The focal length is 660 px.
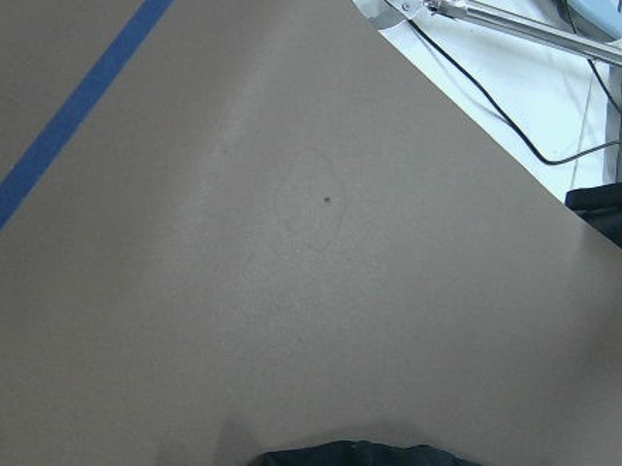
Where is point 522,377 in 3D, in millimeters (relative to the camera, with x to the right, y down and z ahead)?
(116, 80, 378)

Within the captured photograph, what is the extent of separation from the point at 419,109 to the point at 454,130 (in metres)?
0.028

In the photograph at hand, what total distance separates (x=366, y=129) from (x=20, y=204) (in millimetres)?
186

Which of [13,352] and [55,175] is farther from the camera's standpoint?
[55,175]

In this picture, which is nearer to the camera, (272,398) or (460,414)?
(272,398)

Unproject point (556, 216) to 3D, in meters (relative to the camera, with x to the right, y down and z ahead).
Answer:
(0.156, -0.011, 0.434)

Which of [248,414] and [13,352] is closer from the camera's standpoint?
[13,352]

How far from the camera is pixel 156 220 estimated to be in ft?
0.875

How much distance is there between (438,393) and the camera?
1.110 feet

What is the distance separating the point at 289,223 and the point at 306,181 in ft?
0.083

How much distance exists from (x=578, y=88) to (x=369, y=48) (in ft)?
1.380

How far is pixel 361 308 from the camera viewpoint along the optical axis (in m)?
0.321

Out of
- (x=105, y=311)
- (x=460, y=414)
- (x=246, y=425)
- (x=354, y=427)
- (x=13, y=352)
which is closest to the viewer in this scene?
(x=13, y=352)

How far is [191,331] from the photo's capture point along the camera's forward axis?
0.265 meters

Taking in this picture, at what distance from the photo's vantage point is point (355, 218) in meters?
0.333

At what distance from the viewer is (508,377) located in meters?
0.372

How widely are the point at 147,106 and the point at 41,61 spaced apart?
0.153 ft

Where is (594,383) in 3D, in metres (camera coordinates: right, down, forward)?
(0.170, 0.090, 0.415)

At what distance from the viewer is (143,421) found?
0.804ft

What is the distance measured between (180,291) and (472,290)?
177 mm

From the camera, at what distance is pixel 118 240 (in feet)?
0.835

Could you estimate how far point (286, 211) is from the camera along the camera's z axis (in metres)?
0.308

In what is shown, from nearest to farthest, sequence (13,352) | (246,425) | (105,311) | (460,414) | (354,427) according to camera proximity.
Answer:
(13,352) → (105,311) → (246,425) → (354,427) → (460,414)
